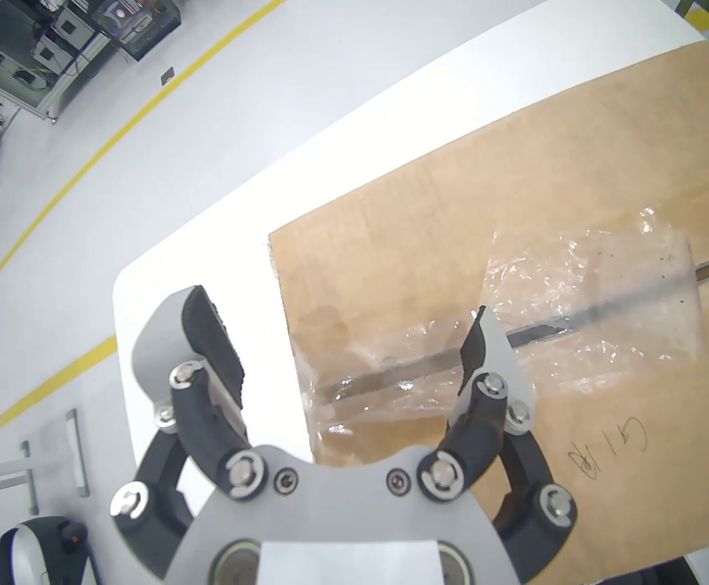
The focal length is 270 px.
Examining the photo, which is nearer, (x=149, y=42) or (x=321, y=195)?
(x=321, y=195)

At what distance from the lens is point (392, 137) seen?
0.354m

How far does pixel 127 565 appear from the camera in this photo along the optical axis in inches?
43.78

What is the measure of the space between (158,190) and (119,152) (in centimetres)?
62.9

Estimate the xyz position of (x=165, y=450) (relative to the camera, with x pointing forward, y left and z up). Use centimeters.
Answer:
(7.6, 5.4, -4.7)

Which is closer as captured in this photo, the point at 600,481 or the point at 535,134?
the point at 600,481

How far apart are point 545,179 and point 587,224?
3.2cm

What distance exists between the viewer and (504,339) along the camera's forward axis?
0.097m

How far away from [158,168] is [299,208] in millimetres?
1652

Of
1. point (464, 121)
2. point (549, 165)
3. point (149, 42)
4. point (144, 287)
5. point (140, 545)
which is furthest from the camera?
point (149, 42)

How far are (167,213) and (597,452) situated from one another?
5.849 feet

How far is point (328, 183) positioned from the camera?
377mm

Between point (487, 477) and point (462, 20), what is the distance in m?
1.617

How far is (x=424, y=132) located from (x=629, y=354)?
33.4 cm

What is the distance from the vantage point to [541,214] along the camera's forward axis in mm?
135

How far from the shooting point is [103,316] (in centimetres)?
144.0

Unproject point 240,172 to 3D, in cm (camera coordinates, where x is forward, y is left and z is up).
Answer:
(128.4, 51.8, 61.0)

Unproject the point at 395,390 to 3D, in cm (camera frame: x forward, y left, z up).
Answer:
(14.1, -2.7, -5.1)

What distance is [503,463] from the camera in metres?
0.079

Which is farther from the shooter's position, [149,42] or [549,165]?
[149,42]

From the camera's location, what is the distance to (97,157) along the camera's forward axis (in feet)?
5.847

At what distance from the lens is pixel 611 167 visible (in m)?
0.126

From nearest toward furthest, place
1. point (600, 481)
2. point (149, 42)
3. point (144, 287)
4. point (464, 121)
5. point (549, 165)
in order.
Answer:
point (600, 481), point (549, 165), point (464, 121), point (144, 287), point (149, 42)
